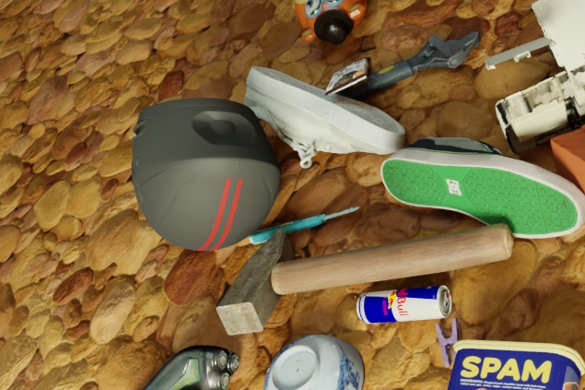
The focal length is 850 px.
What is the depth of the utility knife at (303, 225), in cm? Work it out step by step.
Opposite edges: (248, 241), (359, 207)
True size across the view ≈ 13.8 cm
Size in the image = √((359 − 248)² + (241 − 207)²) = 116 px
Distance = focal length × true size / size in the image = 850 × 13.8 / 116 = 101.1 cm
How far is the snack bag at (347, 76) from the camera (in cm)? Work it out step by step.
Opposite edges: (325, 88), (370, 67)
True size across the view ≈ 6.3 cm
Size in the image = √((370 − 325)² + (88 − 67)²) = 50 px
Distance = focal length × true size / size in the image = 850 × 6.3 / 50 = 107.1 cm
